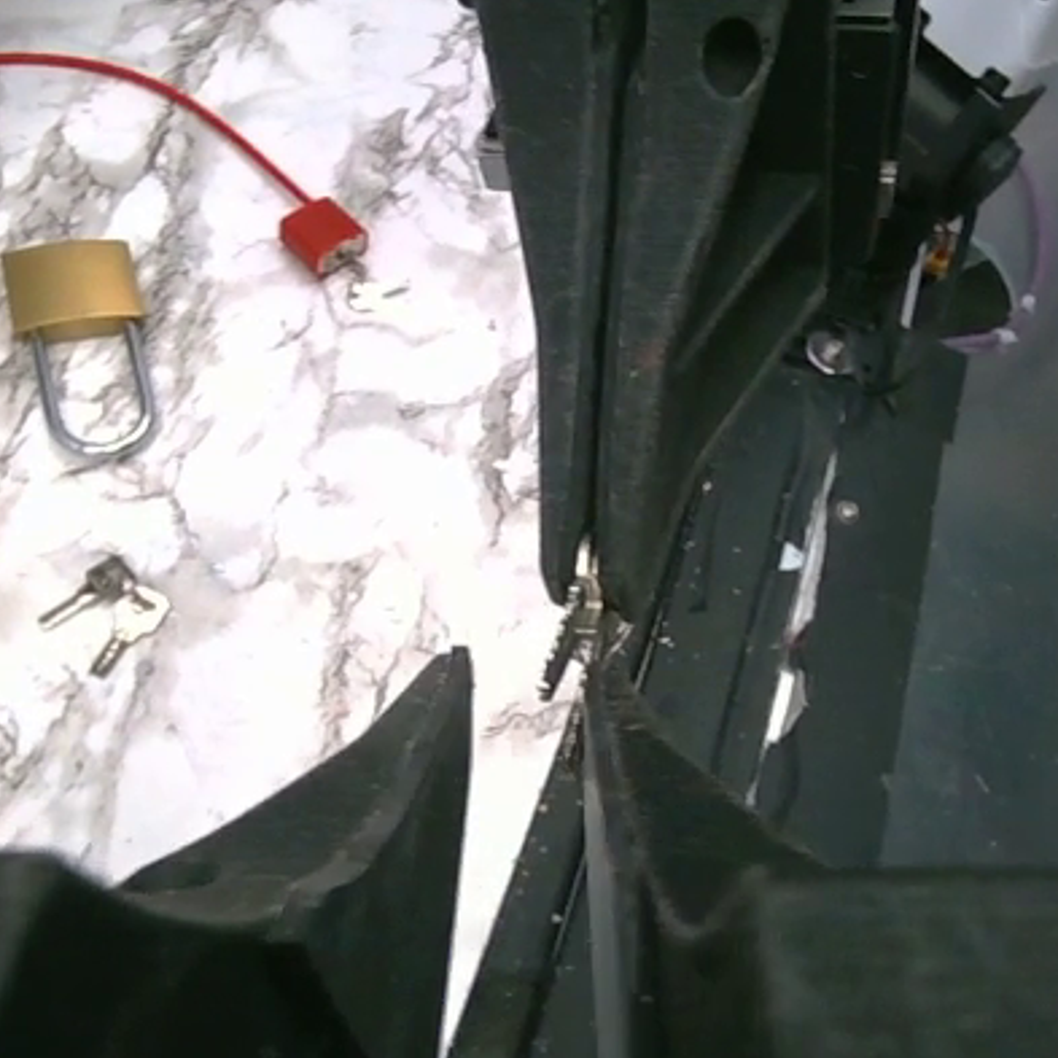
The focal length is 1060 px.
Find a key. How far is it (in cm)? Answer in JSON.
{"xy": [144, 609], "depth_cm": 44.3}
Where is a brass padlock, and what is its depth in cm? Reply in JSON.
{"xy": [71, 286], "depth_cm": 48.3}
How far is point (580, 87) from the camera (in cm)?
14.2
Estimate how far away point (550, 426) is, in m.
0.157
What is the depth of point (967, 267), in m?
0.641
